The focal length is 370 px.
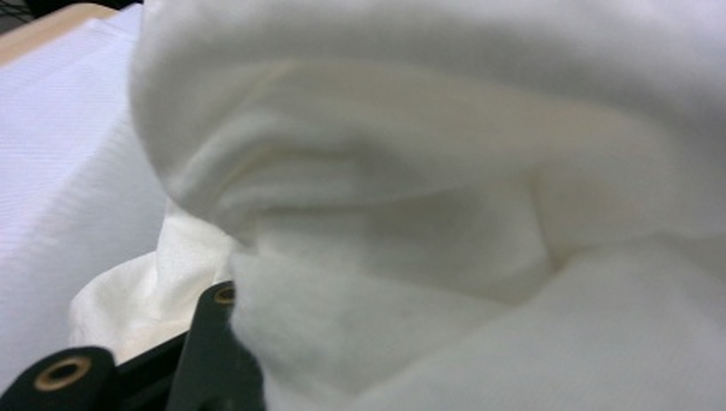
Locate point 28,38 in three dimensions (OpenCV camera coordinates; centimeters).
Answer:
(-38.2, -19.1, 42.3)

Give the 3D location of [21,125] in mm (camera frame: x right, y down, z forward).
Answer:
(-305, -71, 330)

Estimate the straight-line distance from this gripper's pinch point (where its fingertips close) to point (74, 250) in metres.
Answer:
0.267

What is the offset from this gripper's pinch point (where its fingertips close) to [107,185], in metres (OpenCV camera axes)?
(-0.221, -0.022, 0.192)

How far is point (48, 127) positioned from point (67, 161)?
0.052 meters

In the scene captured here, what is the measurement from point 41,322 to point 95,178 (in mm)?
124

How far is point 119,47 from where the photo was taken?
0.430m

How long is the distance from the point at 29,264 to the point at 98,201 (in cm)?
6.3

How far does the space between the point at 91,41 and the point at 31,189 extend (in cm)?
22.9

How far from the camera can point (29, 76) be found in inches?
14.69

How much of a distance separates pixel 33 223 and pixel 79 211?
2.9 centimetres

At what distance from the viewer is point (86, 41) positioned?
16.73 inches

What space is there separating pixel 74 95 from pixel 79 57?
0.069m

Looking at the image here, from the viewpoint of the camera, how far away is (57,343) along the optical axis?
0.738ft

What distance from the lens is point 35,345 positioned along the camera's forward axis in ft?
0.729

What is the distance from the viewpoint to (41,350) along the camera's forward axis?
221 mm

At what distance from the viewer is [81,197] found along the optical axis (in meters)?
0.293

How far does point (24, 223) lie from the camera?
0.887 ft

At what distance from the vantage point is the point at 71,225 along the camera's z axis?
0.277 m

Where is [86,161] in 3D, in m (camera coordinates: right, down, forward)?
(-0.237, -0.037, 0.317)
